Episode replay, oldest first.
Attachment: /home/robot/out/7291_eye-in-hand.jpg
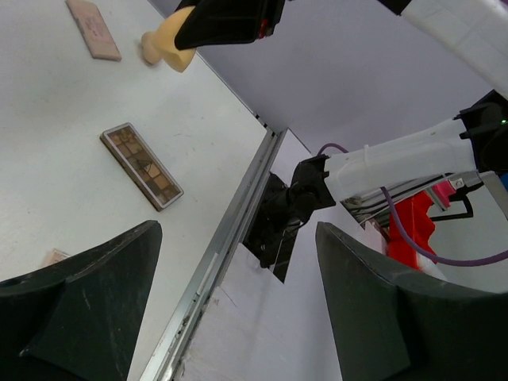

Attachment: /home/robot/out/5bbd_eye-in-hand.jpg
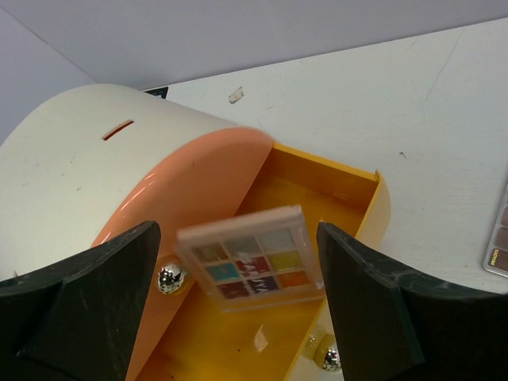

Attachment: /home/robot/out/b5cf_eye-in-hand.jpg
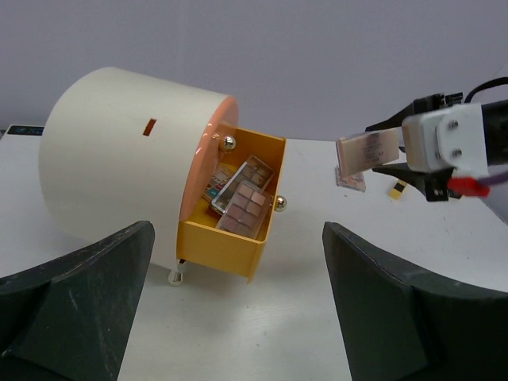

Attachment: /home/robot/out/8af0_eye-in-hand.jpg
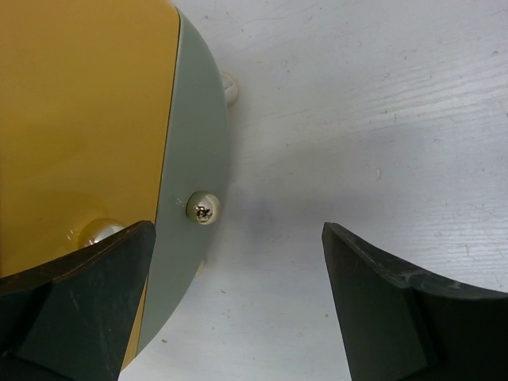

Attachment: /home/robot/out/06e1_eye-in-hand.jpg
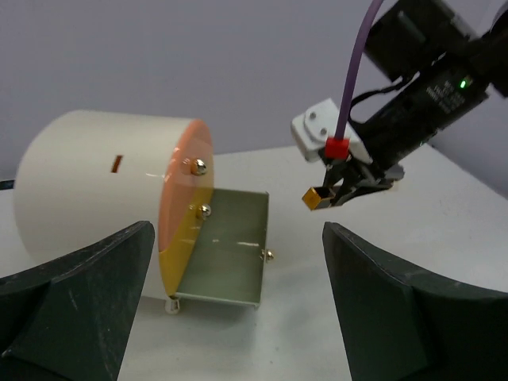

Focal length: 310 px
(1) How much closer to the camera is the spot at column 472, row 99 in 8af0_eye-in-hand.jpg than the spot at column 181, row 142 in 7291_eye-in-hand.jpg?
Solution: 13.2 inches.
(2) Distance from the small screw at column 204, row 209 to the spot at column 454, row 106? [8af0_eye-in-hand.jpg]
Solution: 6.6 inches.
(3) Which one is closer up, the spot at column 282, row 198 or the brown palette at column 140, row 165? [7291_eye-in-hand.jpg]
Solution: The brown palette at column 140, row 165.
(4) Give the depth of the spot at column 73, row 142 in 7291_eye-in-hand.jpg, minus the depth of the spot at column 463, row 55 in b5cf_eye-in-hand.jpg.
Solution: -14.5 inches.
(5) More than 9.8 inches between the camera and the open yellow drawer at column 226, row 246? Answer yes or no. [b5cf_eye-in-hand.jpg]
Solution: Yes.
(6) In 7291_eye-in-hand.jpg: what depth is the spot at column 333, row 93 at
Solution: 28.2 inches.
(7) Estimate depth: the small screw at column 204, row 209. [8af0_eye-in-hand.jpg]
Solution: 8.0 inches.
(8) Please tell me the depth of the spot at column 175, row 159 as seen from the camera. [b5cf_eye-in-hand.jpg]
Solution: 12.3 inches.
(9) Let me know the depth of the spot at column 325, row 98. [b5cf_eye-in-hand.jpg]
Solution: 30.2 inches.
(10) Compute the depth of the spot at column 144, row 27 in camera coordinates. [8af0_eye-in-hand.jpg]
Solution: 5.3 inches.
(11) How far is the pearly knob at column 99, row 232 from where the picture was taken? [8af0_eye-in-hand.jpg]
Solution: 5.5 inches.
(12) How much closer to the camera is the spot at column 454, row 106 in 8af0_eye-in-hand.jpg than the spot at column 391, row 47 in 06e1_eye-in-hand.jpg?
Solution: 3.5 inches.
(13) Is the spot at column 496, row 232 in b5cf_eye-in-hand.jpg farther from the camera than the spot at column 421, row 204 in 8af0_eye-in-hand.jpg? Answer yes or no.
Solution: Yes.
